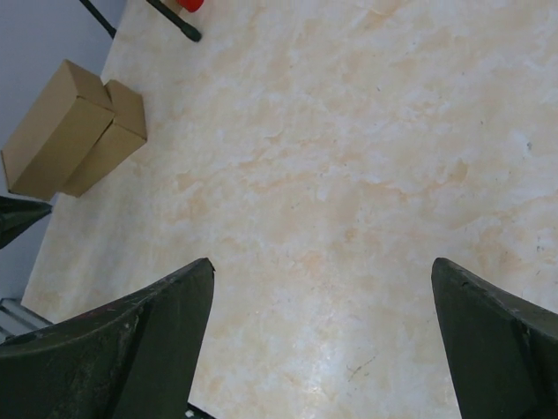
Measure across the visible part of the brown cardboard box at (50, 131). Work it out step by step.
Real size: about 10.2 cm
Edges: (26, 115), (85, 155)
Size in pixels = sqrt((85 - 26)^2 + (155 - 115)^2) = 71 px
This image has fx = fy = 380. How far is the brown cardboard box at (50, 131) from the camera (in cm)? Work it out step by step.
Distance from the camera = focal length * real size / size in pixels = 380 * 10.2 / 71 = 54.6 cm
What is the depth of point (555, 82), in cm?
30.6
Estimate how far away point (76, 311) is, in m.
0.551
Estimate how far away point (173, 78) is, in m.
0.575
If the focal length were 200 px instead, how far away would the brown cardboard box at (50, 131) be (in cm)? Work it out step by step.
Distance from the camera = focal length * real size / size in pixels = 200 * 10.2 / 71 = 28.7 cm
